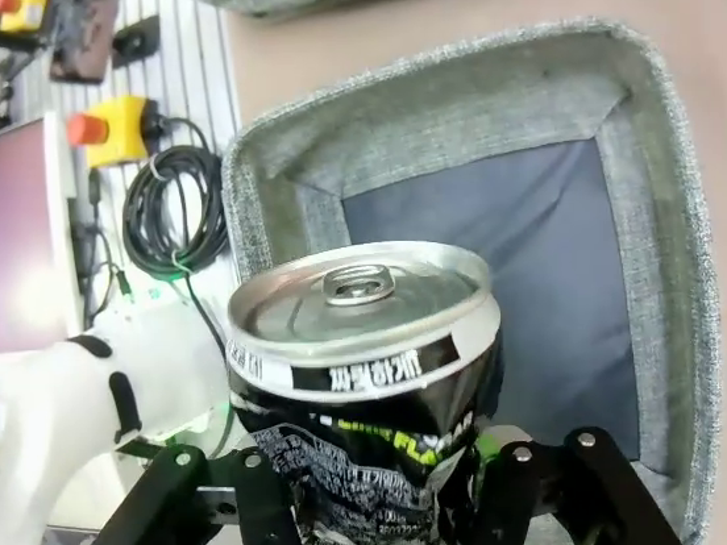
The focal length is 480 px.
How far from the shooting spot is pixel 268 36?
0.31 m

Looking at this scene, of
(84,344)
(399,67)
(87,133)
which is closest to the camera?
(399,67)

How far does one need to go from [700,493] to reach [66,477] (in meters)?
0.44

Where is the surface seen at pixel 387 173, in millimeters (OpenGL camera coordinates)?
(15, 60, -287)

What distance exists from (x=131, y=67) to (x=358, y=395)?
60.6 cm

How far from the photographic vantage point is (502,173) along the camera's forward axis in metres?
0.27

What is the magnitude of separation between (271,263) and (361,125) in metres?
0.10

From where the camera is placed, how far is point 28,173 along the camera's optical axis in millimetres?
534

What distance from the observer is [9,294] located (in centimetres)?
54.3

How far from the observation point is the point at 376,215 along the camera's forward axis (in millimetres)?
294

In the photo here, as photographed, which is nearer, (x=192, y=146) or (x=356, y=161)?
(x=356, y=161)

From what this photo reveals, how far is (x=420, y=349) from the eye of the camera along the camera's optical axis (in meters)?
0.09

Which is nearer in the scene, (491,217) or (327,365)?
(327,365)

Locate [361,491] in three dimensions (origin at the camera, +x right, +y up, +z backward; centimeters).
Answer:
(0.0, -4.8, -9.8)

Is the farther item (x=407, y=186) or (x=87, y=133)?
(x=87, y=133)

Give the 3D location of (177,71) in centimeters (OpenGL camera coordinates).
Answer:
(-22.3, 24.1, -50.9)

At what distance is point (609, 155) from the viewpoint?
0.24 meters

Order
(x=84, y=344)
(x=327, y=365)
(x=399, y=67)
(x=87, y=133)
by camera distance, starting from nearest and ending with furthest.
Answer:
(x=327, y=365)
(x=399, y=67)
(x=84, y=344)
(x=87, y=133)

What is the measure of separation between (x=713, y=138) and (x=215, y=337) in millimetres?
491

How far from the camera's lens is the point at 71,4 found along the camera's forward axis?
41.8 centimetres

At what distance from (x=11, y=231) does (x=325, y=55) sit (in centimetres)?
53.0

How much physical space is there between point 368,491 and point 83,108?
2.163ft

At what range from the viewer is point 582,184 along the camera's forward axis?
0.818ft
